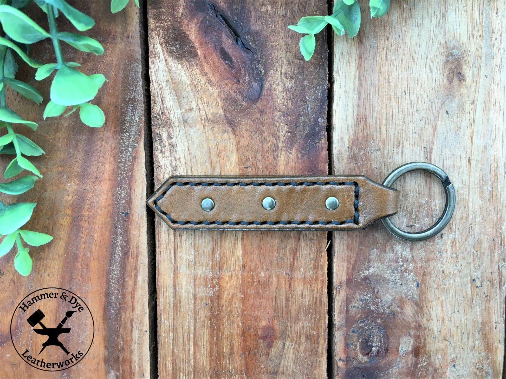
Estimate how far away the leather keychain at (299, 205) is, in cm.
19.6
